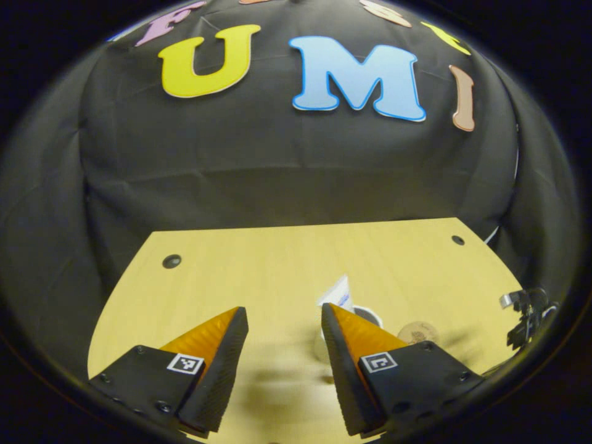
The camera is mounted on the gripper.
**Question:** Farther one, the spot at column 316, row 250 or the coaster at column 418, row 332?
[a] the coaster at column 418, row 332
[b] the spot at column 316, row 250
**Answer:** [b]

**Question:** Determine the distance from the coaster at column 418, row 332 to the spot at column 194, row 207.
[a] 1235 mm
[b] 715 mm
[c] 3681 mm
[d] 2132 mm
**Answer:** [b]

**Question:** What's the straight distance from the spot at column 316, row 250 over to the spot at column 327, row 325?
[a] 249 mm
[b] 387 mm
**Answer:** [b]

**Question:** Q: distance between the spot at column 209, row 168 and the spot at column 246, row 347?
[a] 1103 mm
[b] 2330 mm
[c] 522 mm
[d] 247 mm
**Answer:** [c]

